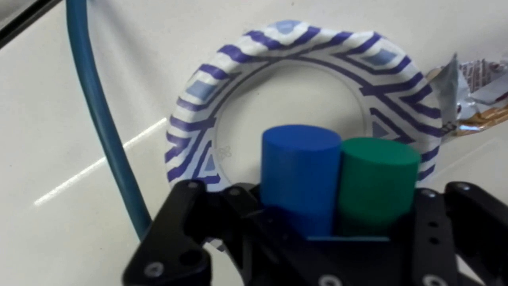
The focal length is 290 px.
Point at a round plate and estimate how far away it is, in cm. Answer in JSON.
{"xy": [312, 76], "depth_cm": 17.3}
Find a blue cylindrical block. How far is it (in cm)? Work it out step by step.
Pixel: (300, 152)
Edge pixels: (261, 177), (337, 183)
Size in pixels = √((337 − 261)² + (183 − 177)²) = 76 px
Actual size ≈ 3.1 cm
Depth = focal length × actual size ÷ size in pixels = 290 × 3.1 ÷ 76 = 11.8 cm
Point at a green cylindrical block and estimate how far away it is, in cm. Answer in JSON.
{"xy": [380, 160], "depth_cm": 11.2}
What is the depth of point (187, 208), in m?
0.11
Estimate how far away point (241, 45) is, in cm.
12.7
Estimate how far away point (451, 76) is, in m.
0.14
